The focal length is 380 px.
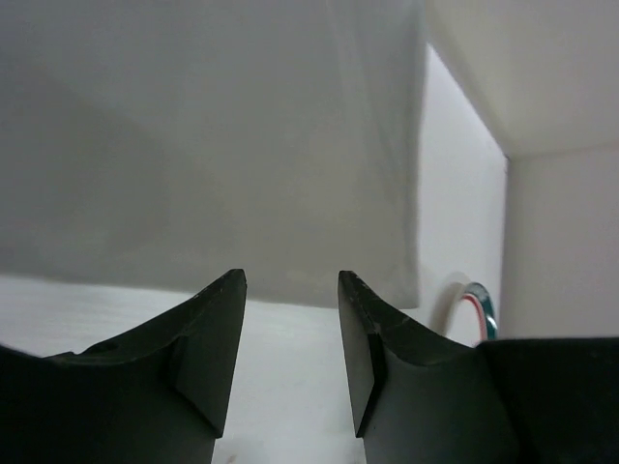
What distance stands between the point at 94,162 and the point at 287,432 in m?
0.227

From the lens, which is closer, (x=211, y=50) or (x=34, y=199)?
(x=34, y=199)

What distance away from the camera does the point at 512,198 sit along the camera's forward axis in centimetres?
73.0

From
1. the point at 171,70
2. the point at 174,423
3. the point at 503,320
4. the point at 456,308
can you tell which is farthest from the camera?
the point at 503,320

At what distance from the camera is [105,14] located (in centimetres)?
19.4

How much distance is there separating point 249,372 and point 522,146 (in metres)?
0.709

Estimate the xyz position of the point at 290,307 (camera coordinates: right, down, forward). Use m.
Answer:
(-0.016, 0.053, 0.287)

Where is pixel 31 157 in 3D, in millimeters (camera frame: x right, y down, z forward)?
(-127, -36, 170)

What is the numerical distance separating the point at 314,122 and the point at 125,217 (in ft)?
0.575

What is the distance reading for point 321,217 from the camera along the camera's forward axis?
0.317 metres

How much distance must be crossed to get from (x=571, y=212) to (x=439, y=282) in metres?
0.407

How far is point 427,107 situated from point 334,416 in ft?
1.210

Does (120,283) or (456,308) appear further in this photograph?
(456,308)

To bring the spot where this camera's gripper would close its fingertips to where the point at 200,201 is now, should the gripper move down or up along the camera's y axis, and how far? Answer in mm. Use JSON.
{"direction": "up", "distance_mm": 38}

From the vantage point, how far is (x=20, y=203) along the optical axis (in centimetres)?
16.7

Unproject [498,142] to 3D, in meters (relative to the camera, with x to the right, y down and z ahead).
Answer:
(0.337, -0.172, 0.680)

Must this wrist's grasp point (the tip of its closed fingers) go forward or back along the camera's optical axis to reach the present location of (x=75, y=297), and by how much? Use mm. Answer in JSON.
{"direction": "forward", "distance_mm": 33}

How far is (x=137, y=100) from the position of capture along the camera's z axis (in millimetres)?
205

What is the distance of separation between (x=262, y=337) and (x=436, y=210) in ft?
0.996

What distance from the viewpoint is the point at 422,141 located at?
45.3 cm

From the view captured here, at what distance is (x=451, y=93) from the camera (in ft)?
1.726

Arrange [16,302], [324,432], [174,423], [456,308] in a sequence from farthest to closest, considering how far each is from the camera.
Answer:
[456,308]
[324,432]
[16,302]
[174,423]

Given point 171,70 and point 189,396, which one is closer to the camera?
point 189,396

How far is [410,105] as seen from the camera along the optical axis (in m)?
0.434

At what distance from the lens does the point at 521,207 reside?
0.764m

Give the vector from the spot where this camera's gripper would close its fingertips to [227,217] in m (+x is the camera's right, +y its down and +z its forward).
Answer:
(-0.050, -0.030, 0.100)

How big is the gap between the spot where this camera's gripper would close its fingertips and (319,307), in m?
0.166
